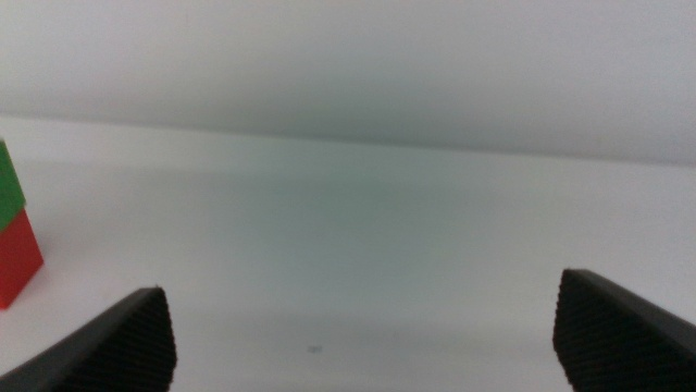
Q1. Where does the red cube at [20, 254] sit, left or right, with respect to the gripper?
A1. left

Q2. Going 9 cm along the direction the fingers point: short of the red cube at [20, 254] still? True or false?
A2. true

